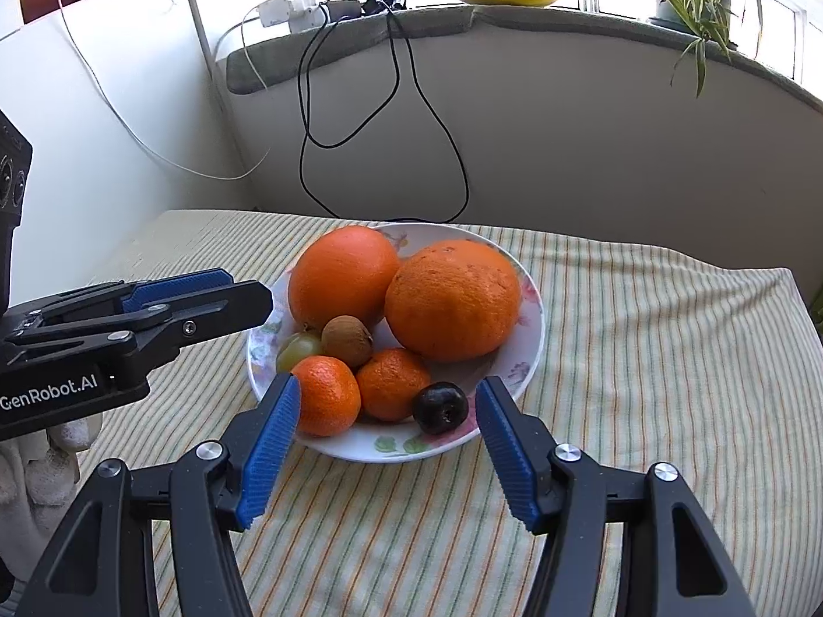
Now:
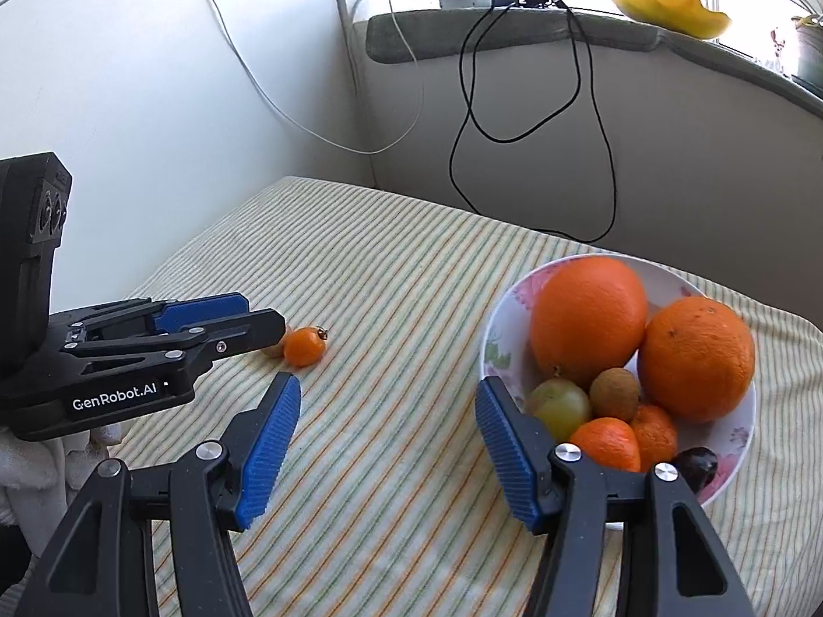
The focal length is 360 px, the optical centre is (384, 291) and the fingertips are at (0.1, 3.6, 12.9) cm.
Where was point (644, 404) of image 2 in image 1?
[385, 347]
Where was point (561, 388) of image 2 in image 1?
[298, 339]
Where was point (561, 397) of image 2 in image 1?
[294, 346]
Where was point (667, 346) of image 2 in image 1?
[393, 290]
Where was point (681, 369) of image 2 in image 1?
[401, 308]
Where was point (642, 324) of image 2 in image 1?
[386, 276]
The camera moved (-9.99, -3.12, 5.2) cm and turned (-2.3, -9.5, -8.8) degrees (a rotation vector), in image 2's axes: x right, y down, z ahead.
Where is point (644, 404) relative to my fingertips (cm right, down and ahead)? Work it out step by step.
Same point in image 1: (385, 347)
Lens distortion: too large to triangulate
Depth by eye ≈ 13.8 cm
Right of the camera ≈ 12.9 cm
Down from the camera ≈ 5.7 cm
From the fingertips = (right, down, depth) − fingertips = (12.9, 5.7, 13.8) − (0.1, 3.6, 12.9) = (12.8, 2.1, 0.9) cm
Between the fingers? no
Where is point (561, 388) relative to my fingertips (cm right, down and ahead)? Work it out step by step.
Same point in image 1: (298, 339)
Lens distortion: too large to triangulate
Depth by eye ≈ 14.6 cm
Right of the camera ≈ 8.1 cm
Down from the camera ≈ 4.4 cm
From the fingertips = (right, down, depth) − fingertips = (8.1, 4.4, 14.6) − (0.1, 3.6, 12.9) = (8.0, 0.8, 1.7) cm
Between the fingers? no
